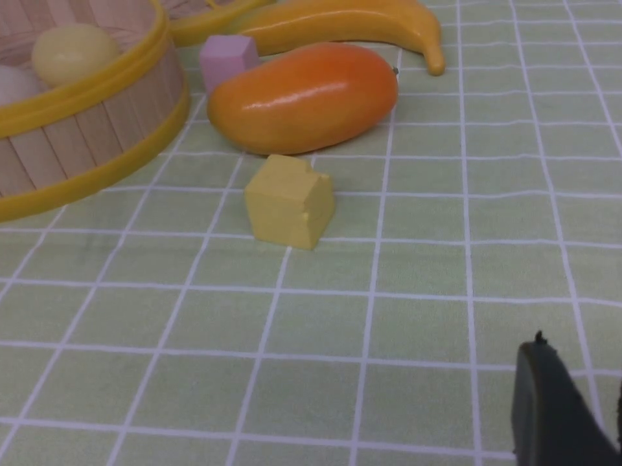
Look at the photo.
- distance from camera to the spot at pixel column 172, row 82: 41.6 centimeters
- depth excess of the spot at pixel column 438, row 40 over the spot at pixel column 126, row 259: 12.0 centimeters
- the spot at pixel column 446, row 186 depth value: 34.7 centimeters
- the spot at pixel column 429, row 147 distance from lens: 37.9 centimeters
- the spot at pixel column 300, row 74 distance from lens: 36.0 centimeters
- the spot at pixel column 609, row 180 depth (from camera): 33.3 centimeters
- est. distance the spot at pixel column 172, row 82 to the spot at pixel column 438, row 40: 20.3 centimeters
